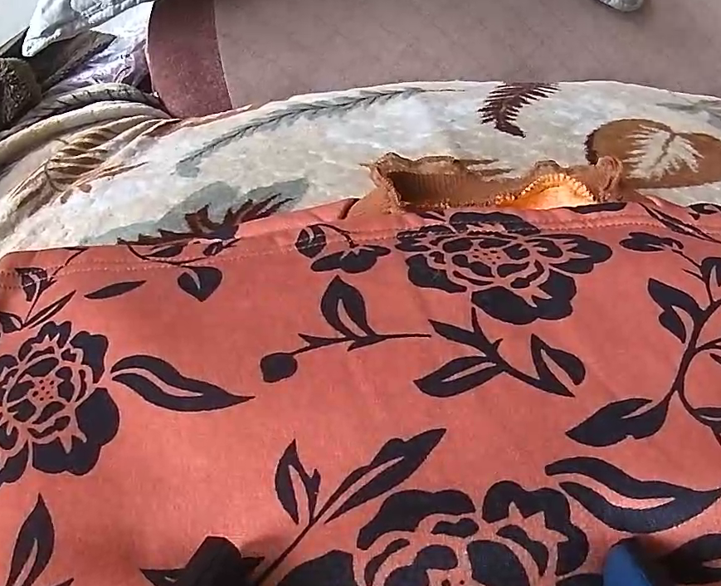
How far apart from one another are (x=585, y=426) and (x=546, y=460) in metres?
0.02

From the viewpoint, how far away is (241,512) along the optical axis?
0.11 meters

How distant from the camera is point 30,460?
0.420ft

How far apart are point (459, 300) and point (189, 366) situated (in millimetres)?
88

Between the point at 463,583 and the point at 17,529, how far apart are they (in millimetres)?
122

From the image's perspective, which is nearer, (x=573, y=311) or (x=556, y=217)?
(x=573, y=311)

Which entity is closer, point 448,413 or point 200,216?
point 448,413

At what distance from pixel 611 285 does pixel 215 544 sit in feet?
0.48

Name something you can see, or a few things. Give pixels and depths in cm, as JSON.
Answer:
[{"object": "pink bolster", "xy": [461, 27], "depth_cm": 49.0}, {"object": "cream fleece blanket", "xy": [271, 127], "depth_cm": 40.2}, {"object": "coral garment", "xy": [422, 351], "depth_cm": 14.6}]

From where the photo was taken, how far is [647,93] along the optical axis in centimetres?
45.1

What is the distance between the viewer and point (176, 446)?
0.13 meters

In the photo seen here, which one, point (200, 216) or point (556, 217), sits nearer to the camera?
point (556, 217)

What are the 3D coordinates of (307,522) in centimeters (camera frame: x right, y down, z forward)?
(-1.3, 5.1, 10.6)

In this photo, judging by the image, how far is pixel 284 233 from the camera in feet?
0.73

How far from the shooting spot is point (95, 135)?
1.504 feet

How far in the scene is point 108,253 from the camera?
0.710ft

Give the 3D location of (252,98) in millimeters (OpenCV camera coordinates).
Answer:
(-121, -220, 531)

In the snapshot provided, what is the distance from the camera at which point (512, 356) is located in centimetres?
14.1
